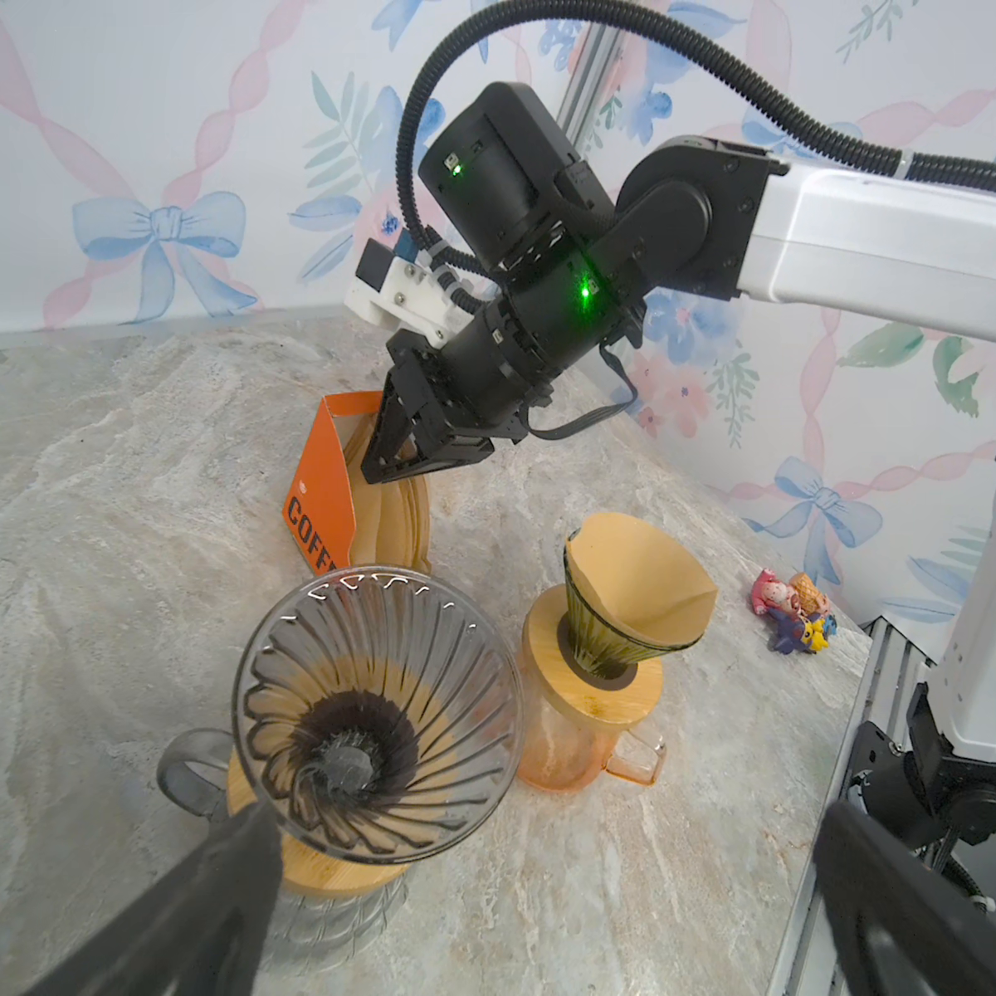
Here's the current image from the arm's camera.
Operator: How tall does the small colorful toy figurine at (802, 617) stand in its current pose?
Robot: 1.4 inches.
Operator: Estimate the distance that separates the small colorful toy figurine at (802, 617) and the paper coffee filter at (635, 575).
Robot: 13.6 inches.
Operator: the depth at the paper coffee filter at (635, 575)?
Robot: 14.5 inches.
